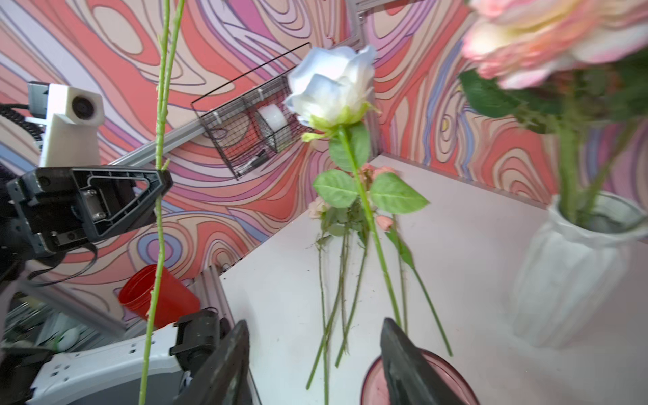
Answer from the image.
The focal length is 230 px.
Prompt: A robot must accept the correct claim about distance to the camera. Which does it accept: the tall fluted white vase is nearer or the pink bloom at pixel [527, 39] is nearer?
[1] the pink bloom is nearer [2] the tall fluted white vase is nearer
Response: [1] the pink bloom is nearer

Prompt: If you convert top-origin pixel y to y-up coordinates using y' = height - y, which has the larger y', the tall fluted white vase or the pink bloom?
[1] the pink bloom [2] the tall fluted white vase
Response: [1] the pink bloom

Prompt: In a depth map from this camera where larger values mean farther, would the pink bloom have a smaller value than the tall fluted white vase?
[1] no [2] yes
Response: [2] yes

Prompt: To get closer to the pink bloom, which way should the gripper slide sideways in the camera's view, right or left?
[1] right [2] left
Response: [1] right

